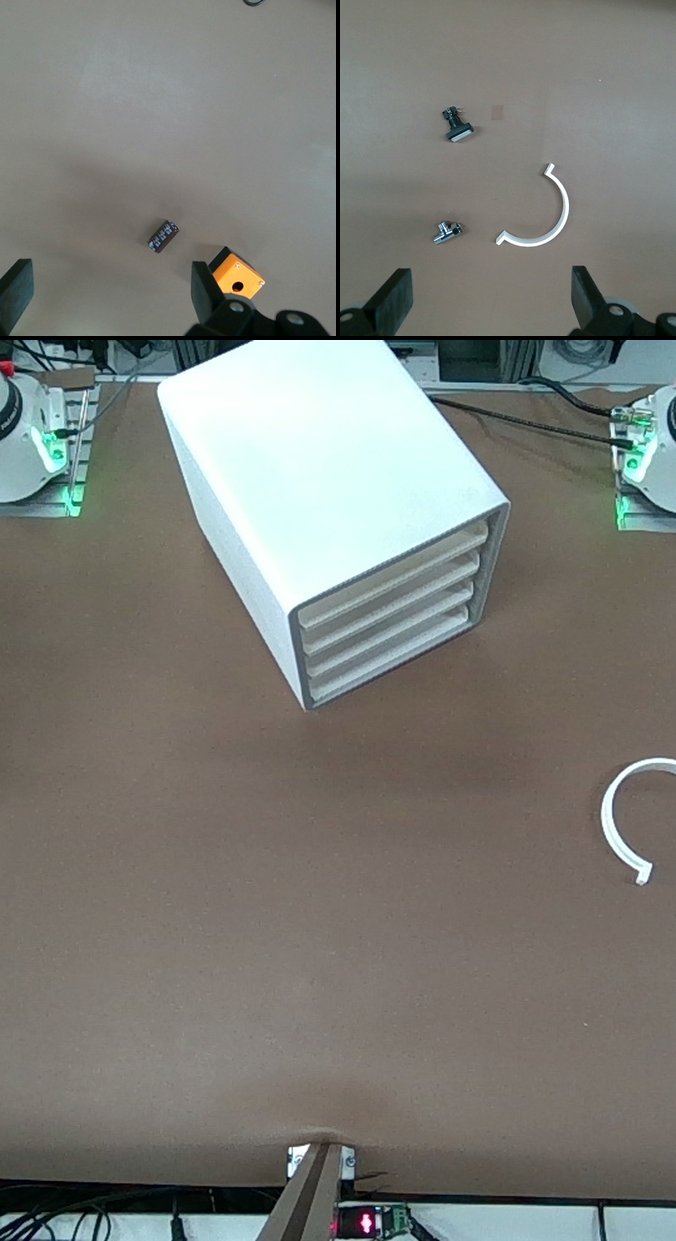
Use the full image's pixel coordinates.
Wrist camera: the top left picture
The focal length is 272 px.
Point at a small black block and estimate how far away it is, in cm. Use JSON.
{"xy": [163, 237], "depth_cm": 51.6}
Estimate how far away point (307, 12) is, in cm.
47.0
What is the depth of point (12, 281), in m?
0.124
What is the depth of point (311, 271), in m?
0.556
